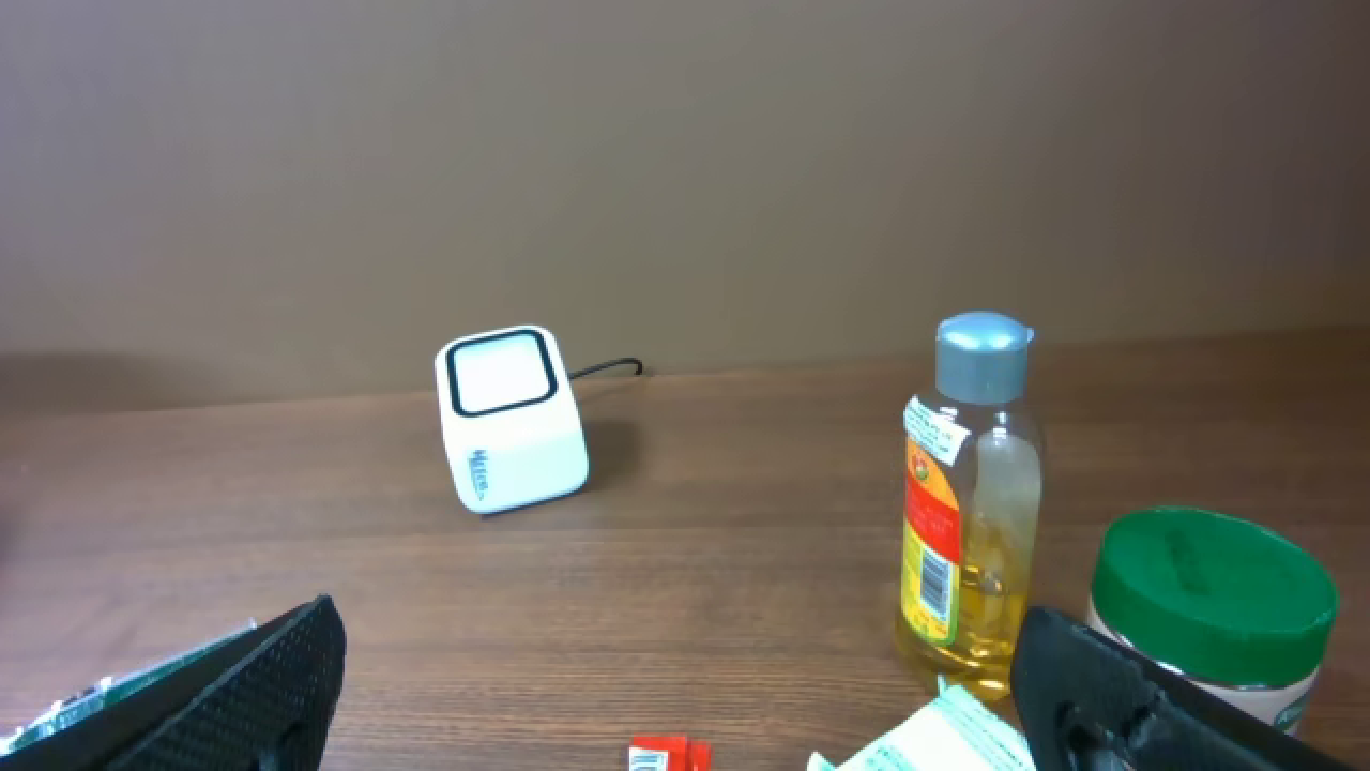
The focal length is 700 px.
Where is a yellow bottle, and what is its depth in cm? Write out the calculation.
Position in the image: (968, 515)
Edge pixels: (906, 505), (1038, 508)
Size in pixels = √((1038 - 906)² + (508 - 505)²) = 132 px
Real size ≈ 4.9 cm
Depth = focal length · real size / size in pixels = 700 · 4.9 / 132 = 26.0 cm
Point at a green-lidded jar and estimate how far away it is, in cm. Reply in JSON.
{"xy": [1210, 611], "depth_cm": 20.9}
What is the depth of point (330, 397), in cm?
67.9
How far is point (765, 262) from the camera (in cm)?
59.5
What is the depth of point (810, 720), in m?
0.29
